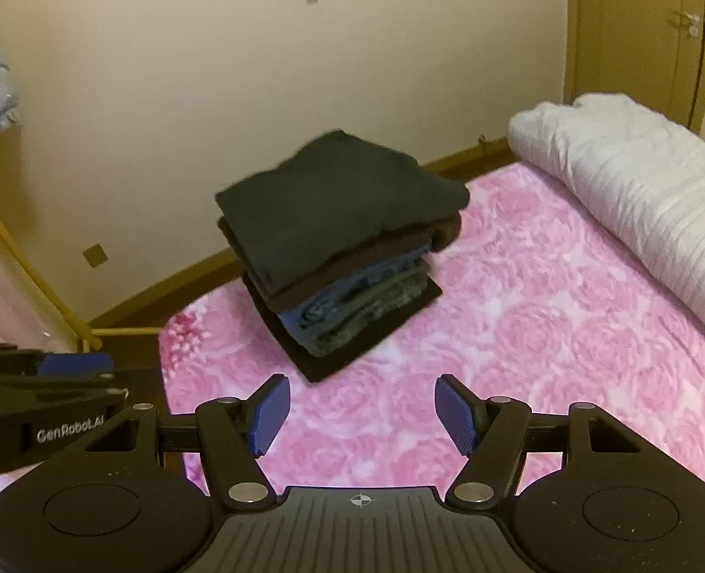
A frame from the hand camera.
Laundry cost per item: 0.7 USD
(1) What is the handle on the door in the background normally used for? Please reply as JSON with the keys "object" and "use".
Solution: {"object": "door handle", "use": "opening and closing the door"}
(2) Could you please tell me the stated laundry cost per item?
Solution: 0.7 USD
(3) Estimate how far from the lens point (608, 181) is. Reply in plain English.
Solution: From the lens, point (608, 181) is about 61.8 cm away.
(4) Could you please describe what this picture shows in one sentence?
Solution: A gripper faces a stack of dark folded clothes on a bed with a pink rose-patterned cover, with a white quilt bundled along the right side.
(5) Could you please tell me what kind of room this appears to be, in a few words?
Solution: A bedroom
